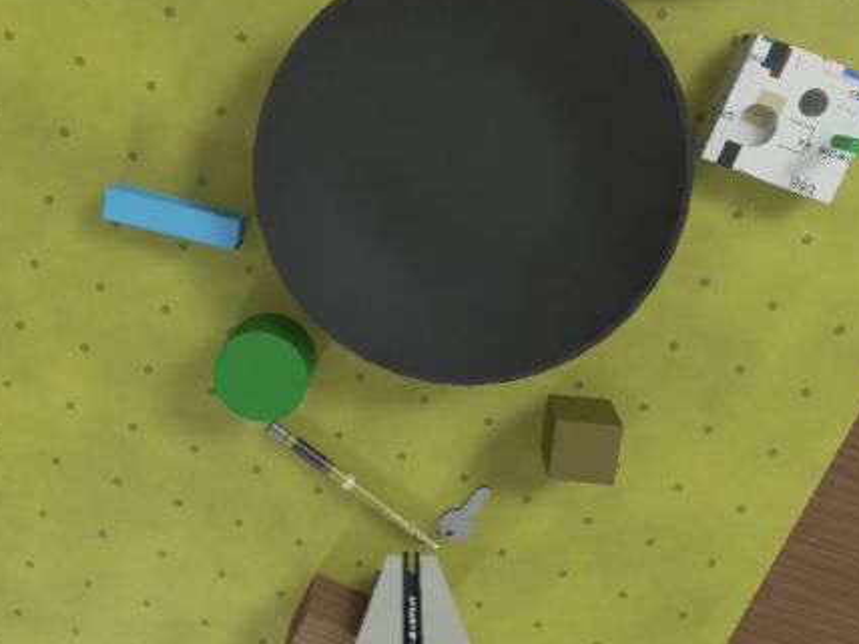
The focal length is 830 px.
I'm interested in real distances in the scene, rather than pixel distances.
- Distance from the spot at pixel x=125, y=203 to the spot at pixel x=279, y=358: 103 millimeters
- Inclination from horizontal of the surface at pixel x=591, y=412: 90 deg
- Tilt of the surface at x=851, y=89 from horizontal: 0 deg
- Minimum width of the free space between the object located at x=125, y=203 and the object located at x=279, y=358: 37 millimeters
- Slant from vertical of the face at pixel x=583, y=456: 90 deg
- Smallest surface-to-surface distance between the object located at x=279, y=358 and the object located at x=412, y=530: 11 millimeters
